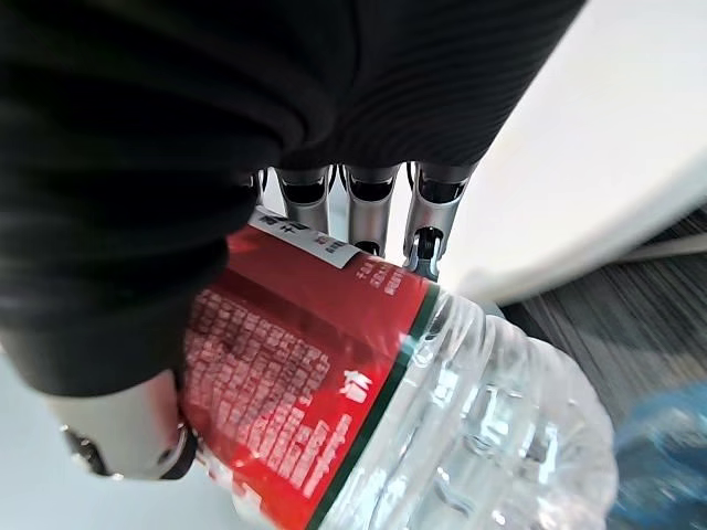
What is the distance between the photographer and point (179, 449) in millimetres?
80

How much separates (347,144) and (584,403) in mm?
82

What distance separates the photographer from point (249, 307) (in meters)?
0.083

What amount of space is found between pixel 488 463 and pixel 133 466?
8.0 cm

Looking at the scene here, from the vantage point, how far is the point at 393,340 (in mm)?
78

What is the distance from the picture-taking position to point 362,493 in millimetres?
74

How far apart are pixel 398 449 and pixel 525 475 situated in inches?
1.09

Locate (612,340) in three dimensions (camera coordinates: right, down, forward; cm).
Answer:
(52.8, 12.3, 65.2)

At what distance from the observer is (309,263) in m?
0.091

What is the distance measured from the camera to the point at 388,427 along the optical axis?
2.93 inches

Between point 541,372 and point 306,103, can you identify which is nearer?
point 306,103

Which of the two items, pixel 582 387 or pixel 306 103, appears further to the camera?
pixel 582 387

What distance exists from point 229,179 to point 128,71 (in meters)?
0.019

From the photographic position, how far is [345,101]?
0.200ft

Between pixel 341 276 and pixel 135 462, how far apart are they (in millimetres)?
64

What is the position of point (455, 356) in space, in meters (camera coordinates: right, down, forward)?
(0.026, 0.018, 0.079)

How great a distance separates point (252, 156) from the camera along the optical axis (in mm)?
56

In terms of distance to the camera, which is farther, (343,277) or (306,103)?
(343,277)

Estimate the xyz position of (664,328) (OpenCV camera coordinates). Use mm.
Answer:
(564, 88, 579)

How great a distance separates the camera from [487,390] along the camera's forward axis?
0.078 metres

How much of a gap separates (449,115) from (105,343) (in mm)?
74
